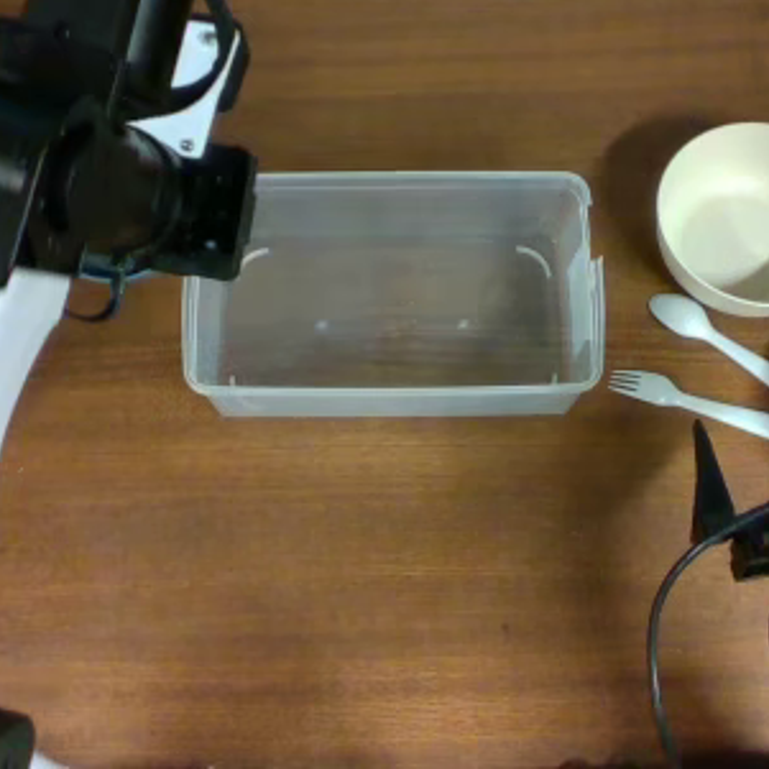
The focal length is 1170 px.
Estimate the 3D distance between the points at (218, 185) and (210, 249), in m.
0.031
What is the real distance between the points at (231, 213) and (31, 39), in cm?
14.3
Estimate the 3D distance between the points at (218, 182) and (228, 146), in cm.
1.8
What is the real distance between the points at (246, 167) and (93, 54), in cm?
13.1
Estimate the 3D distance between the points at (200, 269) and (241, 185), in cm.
4.5
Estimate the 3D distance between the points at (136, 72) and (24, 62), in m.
0.044
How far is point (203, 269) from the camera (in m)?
0.565
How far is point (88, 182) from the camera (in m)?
0.408
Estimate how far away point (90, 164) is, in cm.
40.7
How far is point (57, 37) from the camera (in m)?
0.447
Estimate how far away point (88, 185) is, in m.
0.409
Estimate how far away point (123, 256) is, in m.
0.570
